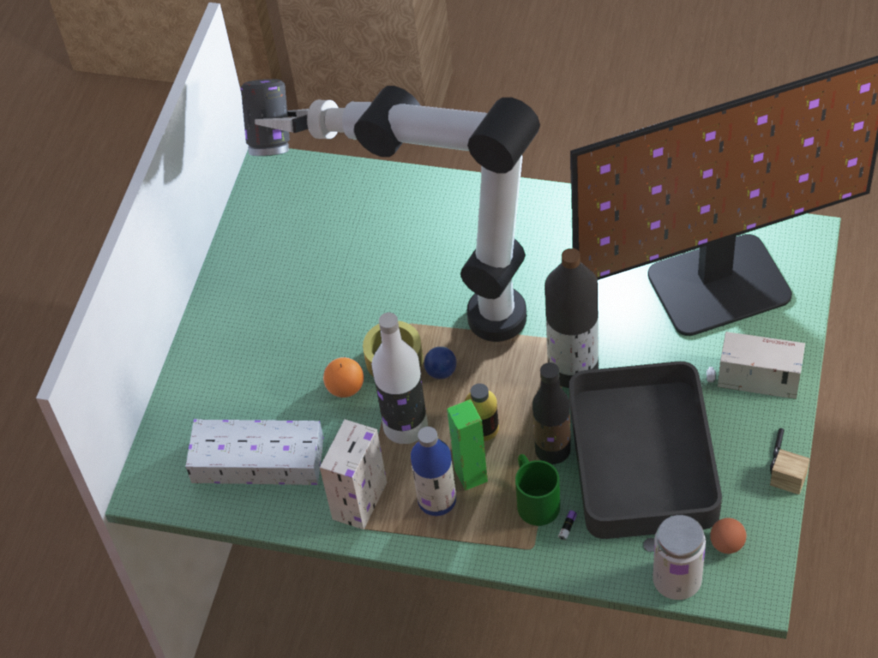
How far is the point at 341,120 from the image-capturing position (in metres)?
2.898

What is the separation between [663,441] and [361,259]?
66.9 cm

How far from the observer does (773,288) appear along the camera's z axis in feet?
10.143

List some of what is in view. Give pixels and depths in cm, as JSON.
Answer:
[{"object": "battery", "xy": [568, 525], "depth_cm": 283.5}, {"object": "bin", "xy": [643, 448], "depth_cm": 292.4}]

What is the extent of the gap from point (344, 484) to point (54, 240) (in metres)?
1.689

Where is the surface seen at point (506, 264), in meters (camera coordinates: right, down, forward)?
(0.113, -0.109, 2.942)

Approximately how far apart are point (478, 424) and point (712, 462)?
392mm

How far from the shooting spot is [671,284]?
10.217ft

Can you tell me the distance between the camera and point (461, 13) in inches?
179.43

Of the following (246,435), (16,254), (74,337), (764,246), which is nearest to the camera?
(74,337)

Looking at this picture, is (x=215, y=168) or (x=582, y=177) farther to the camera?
(x=215, y=168)

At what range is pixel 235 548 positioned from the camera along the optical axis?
144.11 inches

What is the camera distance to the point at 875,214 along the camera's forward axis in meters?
4.059

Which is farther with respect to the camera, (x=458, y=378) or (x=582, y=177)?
(x=458, y=378)

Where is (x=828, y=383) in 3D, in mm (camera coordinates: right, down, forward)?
(843, 118, 3793)

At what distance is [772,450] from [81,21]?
2.274 metres

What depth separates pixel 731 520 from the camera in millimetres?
2774

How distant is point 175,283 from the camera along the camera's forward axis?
122.31 inches
